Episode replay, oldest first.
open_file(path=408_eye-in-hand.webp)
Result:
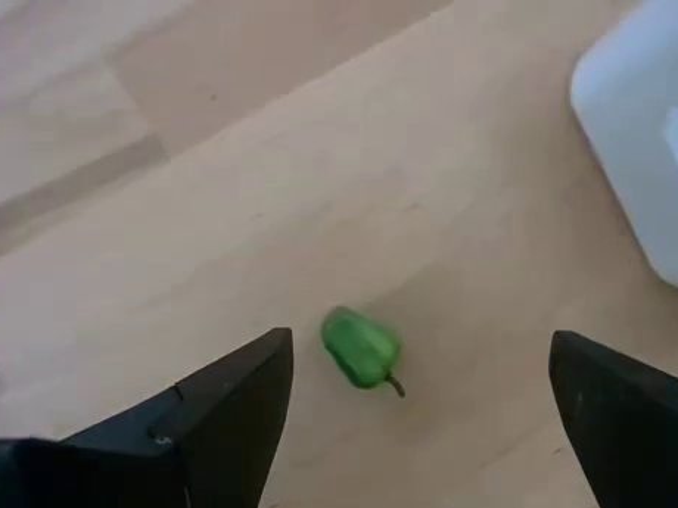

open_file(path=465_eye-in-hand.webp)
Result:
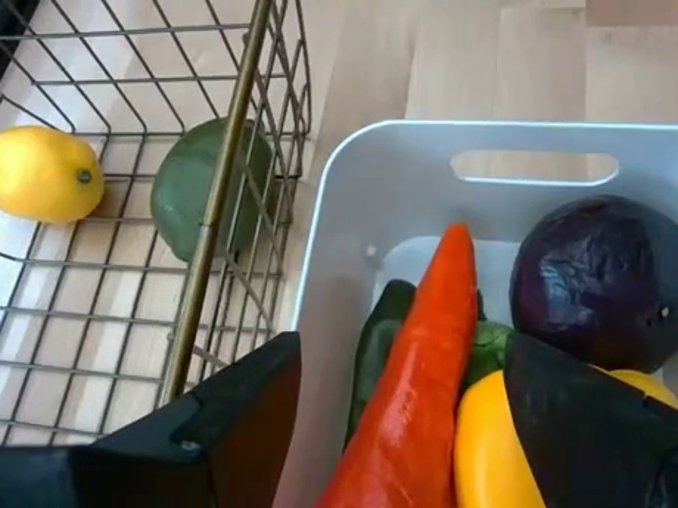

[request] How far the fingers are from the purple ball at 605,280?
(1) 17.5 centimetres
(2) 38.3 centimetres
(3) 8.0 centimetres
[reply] 3
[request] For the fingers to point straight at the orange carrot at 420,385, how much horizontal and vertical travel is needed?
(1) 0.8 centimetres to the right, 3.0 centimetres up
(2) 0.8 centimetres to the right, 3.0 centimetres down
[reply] 2
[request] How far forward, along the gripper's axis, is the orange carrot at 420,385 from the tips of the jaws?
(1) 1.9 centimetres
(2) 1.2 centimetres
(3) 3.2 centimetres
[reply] 3
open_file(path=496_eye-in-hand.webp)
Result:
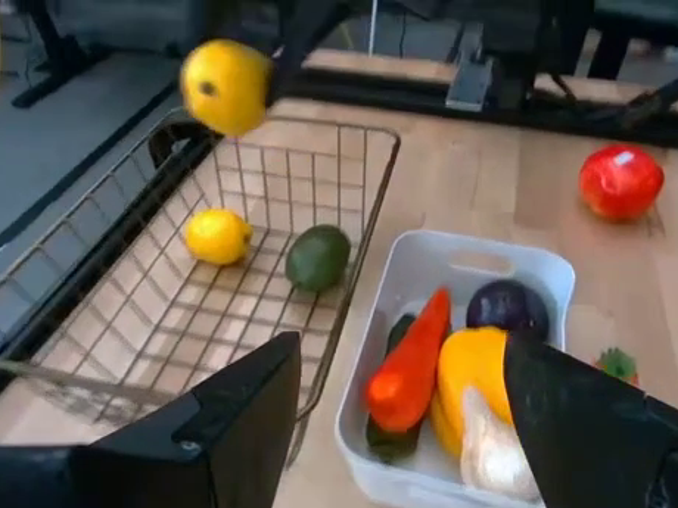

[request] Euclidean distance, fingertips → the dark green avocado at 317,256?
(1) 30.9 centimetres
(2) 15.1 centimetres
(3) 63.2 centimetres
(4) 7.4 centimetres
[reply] 1
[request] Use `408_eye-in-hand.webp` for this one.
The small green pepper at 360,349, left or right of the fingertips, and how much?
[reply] 1.2 centimetres to the left
